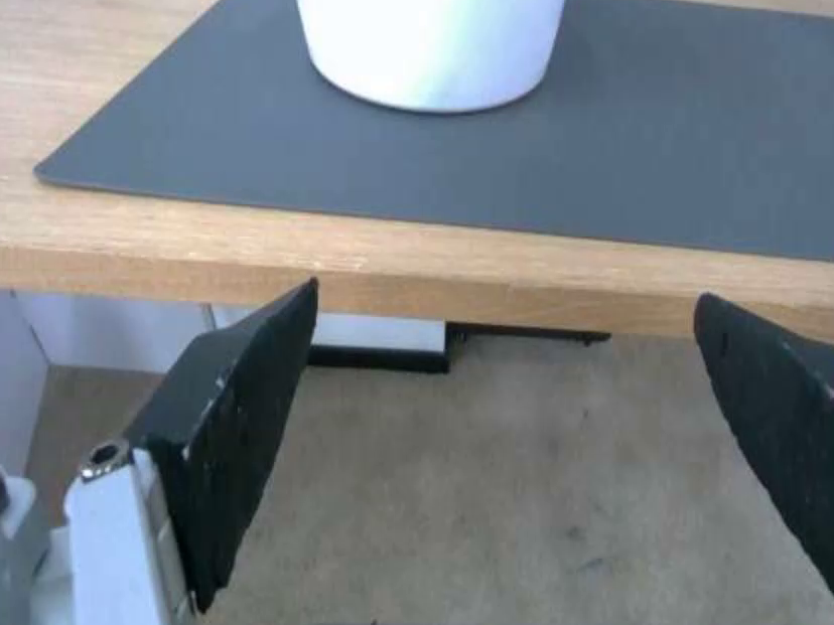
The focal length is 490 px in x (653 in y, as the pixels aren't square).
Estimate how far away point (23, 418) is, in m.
1.116
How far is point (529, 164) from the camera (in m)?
0.307
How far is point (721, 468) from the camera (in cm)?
115.9
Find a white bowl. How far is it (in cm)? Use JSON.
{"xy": [418, 28], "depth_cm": 29.3}
